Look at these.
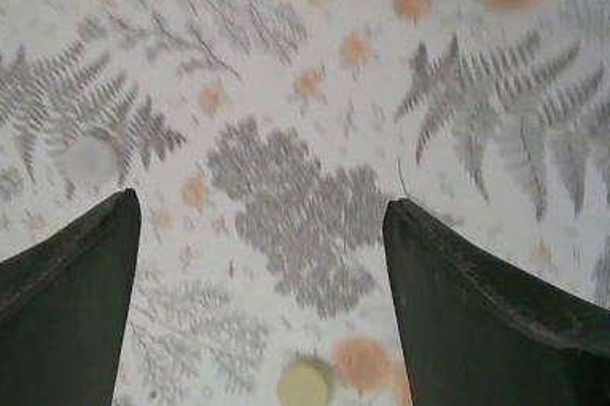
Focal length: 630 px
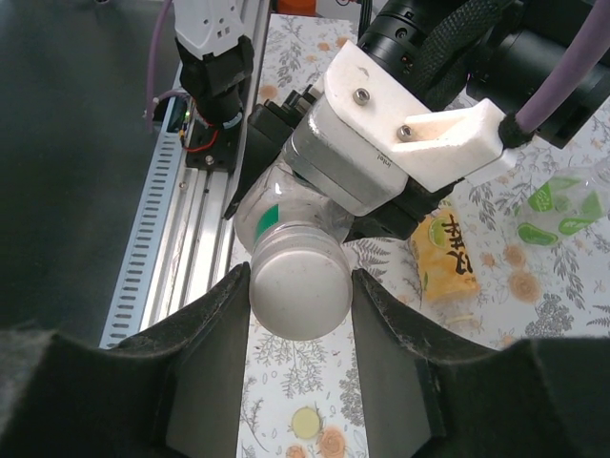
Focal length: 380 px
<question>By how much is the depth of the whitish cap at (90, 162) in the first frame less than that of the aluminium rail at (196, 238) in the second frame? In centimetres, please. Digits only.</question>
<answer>7.7</answer>
